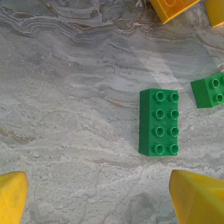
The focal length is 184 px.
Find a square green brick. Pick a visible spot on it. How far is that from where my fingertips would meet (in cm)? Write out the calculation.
Where the fingertips would meet: pixel (97, 181), depth ≈ 9.3 cm
Square green brick: pixel (219, 87), depth ≈ 19.2 cm
Ahead = object depth − fingertip depth = 19.2 − 9.3 = 9.9 cm
Right of the fingertips ≈ 13.0 cm
Down from the fingertips ≈ -6.1 cm
Straight-line distance = √(ahead² + right² + down²) = √(9.9² + 13.0² + (-6.1)²) = 17.4 cm
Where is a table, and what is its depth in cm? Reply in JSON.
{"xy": [36, 93], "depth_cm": 16.0}
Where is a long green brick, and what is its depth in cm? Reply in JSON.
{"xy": [158, 122], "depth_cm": 17.1}
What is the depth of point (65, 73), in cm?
16.7
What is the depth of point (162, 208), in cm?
19.1
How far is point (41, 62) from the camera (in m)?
0.16
